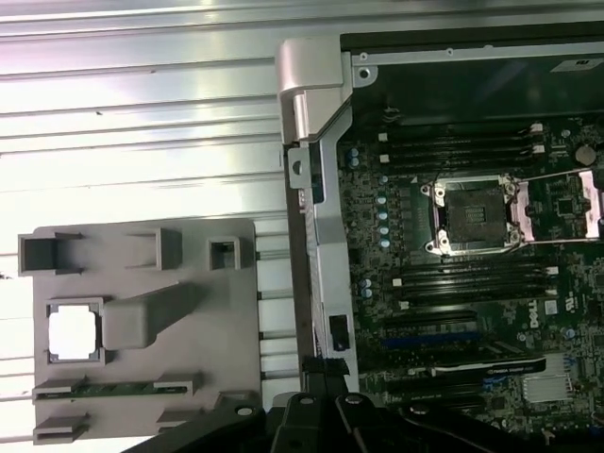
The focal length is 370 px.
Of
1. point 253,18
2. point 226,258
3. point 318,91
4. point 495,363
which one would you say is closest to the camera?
point 318,91

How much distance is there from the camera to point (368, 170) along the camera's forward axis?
14.24 inches

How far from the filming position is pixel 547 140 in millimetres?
367

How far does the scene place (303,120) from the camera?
0.217 metres

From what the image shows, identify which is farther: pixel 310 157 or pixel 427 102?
pixel 427 102

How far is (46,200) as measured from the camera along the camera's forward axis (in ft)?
1.216

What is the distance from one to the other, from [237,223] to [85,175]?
0.530 feet

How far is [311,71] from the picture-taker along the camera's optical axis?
21.1 cm

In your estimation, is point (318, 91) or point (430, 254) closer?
point (318, 91)

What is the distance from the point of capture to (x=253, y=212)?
0.376m

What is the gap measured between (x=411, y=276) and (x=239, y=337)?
17.7cm

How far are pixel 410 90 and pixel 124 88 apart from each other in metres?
0.285

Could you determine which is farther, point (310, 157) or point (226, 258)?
point (226, 258)

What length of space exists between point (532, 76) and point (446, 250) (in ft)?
0.532

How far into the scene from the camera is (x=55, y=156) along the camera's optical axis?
373mm

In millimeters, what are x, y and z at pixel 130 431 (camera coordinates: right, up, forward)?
(-166, -195, 359)

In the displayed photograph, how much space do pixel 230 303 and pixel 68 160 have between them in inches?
8.59

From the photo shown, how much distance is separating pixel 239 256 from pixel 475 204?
230 mm

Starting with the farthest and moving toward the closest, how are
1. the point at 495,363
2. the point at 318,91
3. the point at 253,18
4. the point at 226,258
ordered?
the point at 253,18 → the point at 226,258 → the point at 495,363 → the point at 318,91

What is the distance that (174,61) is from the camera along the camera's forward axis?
0.379 meters

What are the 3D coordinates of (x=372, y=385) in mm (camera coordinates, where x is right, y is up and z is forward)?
(67, -146, 352)

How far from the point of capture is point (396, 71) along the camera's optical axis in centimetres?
22.5

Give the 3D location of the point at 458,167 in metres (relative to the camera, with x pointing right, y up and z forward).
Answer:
(0.152, 0.062, 0.362)
